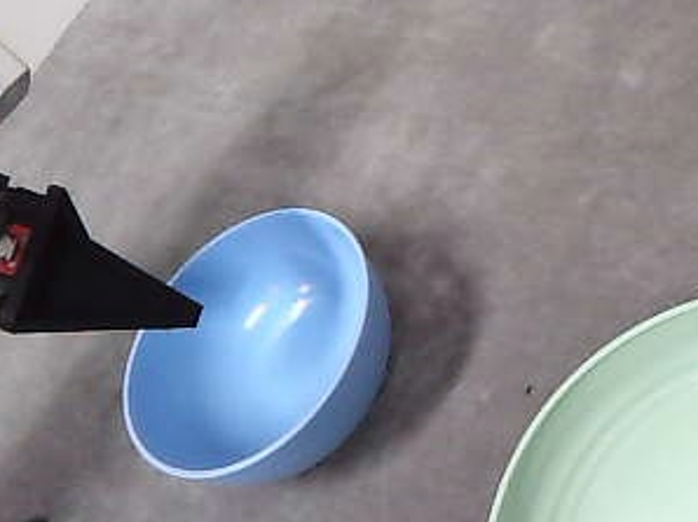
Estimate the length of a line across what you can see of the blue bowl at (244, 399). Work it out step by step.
Actual size: about 13.1 cm
Edge pixels: (189, 476), (341, 226)
Size in pixels = sqrt((341 - 189)^2 + (476 - 226)^2) = 293 px
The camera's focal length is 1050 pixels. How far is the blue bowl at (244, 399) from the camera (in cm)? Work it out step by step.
Distance = focal length * actual size / size in pixels = 1050 * 13.1 / 293 = 46.9 cm
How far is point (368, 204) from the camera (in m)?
0.56
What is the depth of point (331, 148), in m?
0.60
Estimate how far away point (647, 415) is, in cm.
40.3
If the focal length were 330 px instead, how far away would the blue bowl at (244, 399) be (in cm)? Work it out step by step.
Distance = focal length * actual size / size in pixels = 330 * 13.1 / 293 = 14.8 cm
